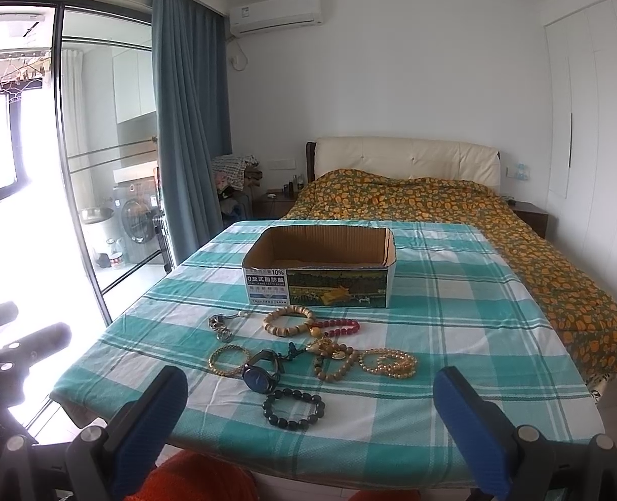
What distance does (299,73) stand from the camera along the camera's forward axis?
2537 mm

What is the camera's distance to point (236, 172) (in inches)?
103.57

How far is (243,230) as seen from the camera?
1.072m

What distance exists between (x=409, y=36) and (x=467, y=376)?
2.858 meters

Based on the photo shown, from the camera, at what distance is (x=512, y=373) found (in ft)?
1.194

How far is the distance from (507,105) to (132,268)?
344.0 centimetres

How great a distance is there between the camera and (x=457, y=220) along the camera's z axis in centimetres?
196.3

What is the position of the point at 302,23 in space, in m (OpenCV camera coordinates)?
(-0.049, -2.043, 2.243)

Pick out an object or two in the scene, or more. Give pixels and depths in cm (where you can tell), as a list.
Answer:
- open cardboard box [322,264]
- gold bangle [229,360]
- tan bead bracelet [289,322]
- black bead bracelet [294,408]
- dark watch [261,373]: 38.4 cm

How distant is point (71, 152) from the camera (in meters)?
2.451

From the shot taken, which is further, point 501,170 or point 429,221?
point 501,170

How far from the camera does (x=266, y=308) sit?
595 mm

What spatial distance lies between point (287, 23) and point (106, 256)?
113.34 inches

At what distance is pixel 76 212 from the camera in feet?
4.726

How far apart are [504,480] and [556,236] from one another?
3.168m

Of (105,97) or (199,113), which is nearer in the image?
(199,113)

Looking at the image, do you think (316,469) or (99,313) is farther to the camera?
(99,313)

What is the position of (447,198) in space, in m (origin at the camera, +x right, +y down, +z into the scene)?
(1.085, -0.426, 2.247)
